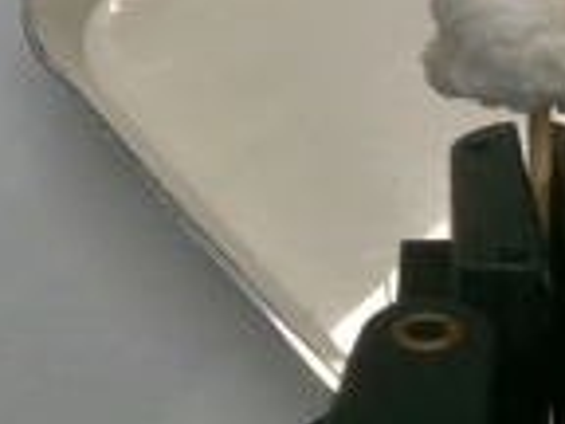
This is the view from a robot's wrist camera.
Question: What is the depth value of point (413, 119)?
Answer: 7.5in.

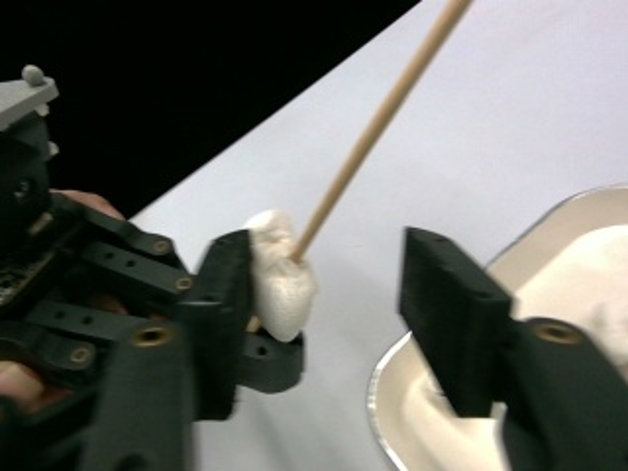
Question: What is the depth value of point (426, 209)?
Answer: 10.1in.

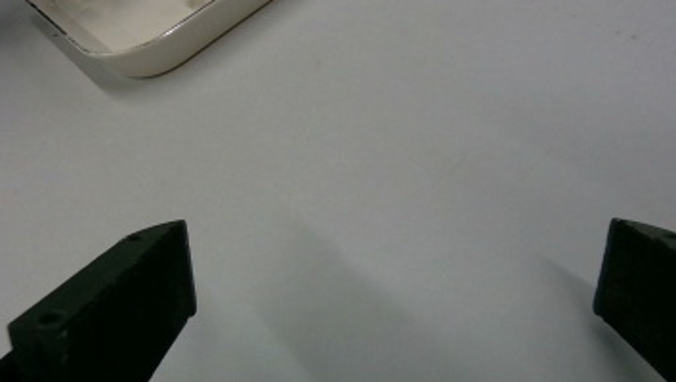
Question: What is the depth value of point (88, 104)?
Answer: 7.6in.

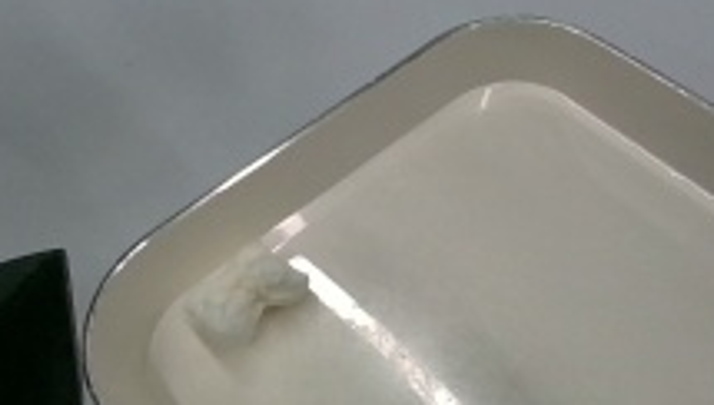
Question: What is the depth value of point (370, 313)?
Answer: 6.7in.

